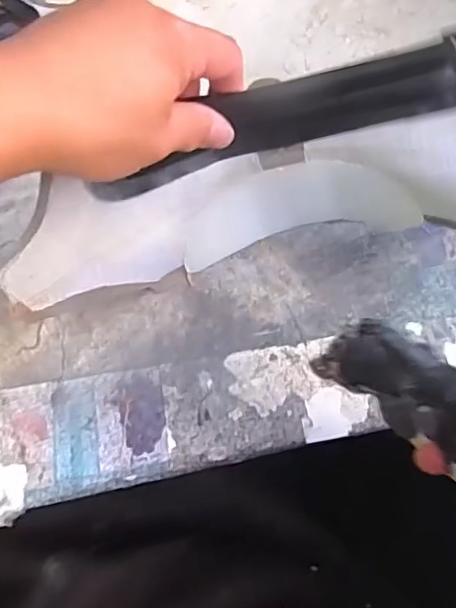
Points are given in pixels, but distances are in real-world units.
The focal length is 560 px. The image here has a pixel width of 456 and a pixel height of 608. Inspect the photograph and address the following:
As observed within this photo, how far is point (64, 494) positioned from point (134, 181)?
196 mm

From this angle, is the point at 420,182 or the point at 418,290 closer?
the point at 420,182

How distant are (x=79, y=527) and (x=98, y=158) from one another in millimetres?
376

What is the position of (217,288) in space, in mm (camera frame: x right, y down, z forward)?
(-7, -12, 404)

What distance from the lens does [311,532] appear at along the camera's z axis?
0.478 metres

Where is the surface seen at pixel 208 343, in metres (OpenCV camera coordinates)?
(-0.012, 0.026, 0.391)

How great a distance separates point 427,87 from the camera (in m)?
0.300

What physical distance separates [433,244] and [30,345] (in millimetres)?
296

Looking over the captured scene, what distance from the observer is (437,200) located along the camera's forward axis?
352 mm

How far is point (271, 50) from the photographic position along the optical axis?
0.482 meters

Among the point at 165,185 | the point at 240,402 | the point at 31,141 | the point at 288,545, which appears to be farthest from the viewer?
the point at 288,545

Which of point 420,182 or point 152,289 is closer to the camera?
point 420,182

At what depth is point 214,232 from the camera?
38.5 cm

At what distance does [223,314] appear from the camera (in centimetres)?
39.6

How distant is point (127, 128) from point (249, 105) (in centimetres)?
9.0

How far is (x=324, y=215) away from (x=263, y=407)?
0.139 meters

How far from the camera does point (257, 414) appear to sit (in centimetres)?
37.3

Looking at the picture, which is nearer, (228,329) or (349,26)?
(228,329)

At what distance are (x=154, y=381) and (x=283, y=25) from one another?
33.8 cm

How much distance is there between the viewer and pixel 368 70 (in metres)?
0.300

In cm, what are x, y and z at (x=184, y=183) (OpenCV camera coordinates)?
(-2.6, -7.4, 34.2)

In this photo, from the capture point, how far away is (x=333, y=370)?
0.286 meters

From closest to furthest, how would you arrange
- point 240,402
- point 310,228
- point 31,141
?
point 31,141, point 240,402, point 310,228
